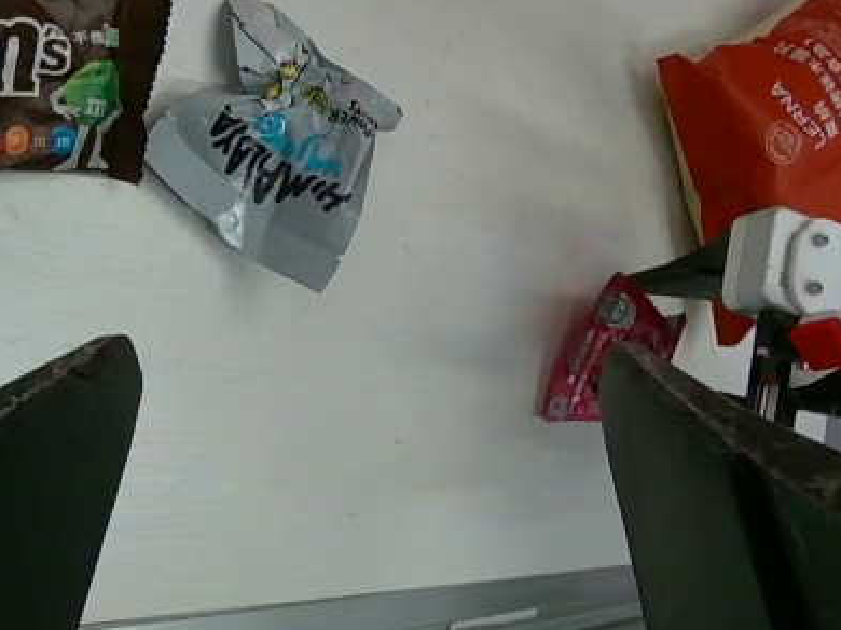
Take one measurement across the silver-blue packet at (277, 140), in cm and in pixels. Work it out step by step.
Actual size ≈ 8.2 cm
Opposite edges: (219, 238), (327, 59)
Size in pixels = √((327 − 219)² + (238 − 59)²) = 209 px
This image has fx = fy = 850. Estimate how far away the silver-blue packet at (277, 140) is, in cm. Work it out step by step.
Depth = focal length × actual size / size in pixels = 850 × 8.2 / 209 = 33.3 cm
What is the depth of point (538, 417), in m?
0.46
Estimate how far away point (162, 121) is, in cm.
28.7
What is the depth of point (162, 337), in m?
0.30
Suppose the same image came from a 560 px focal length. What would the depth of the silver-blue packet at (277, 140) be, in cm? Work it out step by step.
Depth = focal length × actual size / size in pixels = 560 × 8.2 / 209 = 22.0 cm
